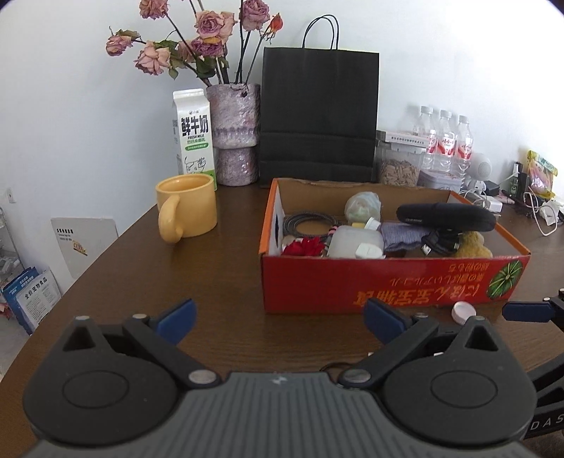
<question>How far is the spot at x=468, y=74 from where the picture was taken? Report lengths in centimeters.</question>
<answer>49.1 centimeters.</answer>
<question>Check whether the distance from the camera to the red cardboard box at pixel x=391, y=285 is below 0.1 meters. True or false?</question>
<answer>False.</answer>
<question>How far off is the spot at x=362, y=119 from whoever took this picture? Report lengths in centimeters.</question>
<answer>50.0 centimeters.</answer>
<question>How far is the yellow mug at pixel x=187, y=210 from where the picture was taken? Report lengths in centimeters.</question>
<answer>36.2 centimeters.</answer>
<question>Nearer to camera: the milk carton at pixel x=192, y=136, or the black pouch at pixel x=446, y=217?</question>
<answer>The black pouch.</answer>
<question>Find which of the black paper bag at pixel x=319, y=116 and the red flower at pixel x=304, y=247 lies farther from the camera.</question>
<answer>The black paper bag.</answer>
